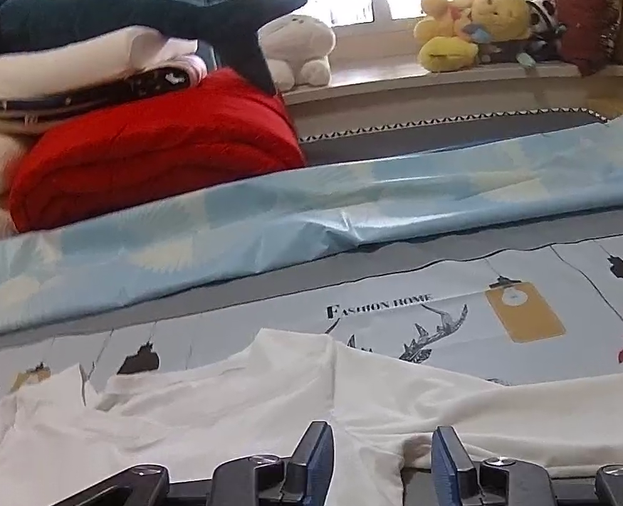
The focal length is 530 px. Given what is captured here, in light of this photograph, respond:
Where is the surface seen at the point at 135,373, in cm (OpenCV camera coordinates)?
(-21.2, 13.8, 60.2)

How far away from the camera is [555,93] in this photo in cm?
135.6

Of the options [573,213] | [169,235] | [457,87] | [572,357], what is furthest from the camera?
[457,87]

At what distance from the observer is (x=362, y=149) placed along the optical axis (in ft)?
4.128

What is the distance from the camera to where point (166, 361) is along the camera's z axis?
62.0 cm

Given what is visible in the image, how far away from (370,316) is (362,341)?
4.9 cm

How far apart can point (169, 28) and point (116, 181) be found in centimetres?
36.7

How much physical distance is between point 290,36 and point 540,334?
1.165 metres

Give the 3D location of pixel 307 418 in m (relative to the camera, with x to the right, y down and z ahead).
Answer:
(-0.006, 0.150, 0.473)

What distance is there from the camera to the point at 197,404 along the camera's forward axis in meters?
0.528

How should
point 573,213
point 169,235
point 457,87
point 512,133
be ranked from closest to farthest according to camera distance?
point 573,213
point 169,235
point 512,133
point 457,87

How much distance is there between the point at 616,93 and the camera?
1.324 metres

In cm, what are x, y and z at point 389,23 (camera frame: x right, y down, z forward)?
(30.2, -97.6, 209.8)

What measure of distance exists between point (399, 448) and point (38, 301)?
68.1 centimetres

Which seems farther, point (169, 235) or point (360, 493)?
point (169, 235)

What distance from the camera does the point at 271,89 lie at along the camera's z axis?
3.643 feet

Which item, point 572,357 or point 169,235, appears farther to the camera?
point 169,235

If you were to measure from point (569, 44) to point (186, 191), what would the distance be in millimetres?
1136

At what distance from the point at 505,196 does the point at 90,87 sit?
811 millimetres

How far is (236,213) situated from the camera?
91.8cm

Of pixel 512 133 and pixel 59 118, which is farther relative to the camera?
pixel 512 133

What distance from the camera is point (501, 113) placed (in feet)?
4.521

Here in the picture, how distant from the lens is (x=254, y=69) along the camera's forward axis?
3.570 feet
